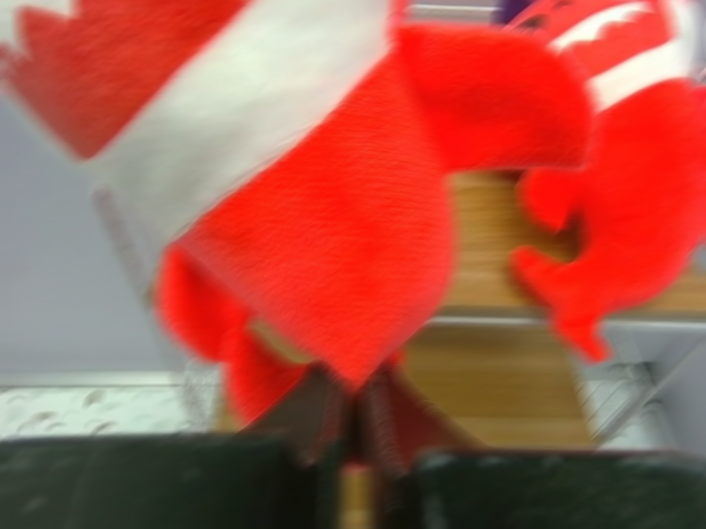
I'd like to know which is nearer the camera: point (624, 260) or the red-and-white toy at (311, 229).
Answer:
red-and-white toy at (311, 229)
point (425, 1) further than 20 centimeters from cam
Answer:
yes
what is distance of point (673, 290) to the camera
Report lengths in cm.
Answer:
25.9
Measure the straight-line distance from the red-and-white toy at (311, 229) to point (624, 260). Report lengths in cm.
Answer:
18.6
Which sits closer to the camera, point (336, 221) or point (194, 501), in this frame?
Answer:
point (194, 501)
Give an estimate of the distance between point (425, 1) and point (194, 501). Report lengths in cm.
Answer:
37.9
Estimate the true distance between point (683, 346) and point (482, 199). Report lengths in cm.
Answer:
54.1
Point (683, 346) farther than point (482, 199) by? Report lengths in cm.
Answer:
36.5
